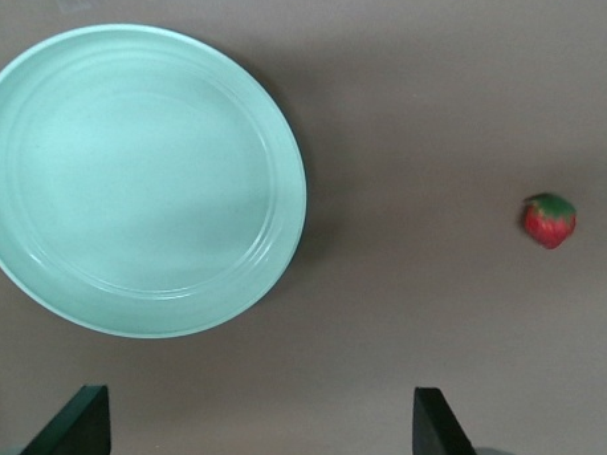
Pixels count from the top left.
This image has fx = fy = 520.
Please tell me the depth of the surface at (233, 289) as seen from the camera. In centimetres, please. around 34.1 centimetres
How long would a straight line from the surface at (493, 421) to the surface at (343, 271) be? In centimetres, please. around 19.6 centimetres
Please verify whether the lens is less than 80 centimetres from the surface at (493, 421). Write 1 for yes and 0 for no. 1
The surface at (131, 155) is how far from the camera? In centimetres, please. around 31.1 centimetres
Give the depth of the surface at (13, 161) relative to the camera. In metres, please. around 0.301 metres
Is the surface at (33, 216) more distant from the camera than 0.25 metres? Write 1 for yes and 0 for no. 1
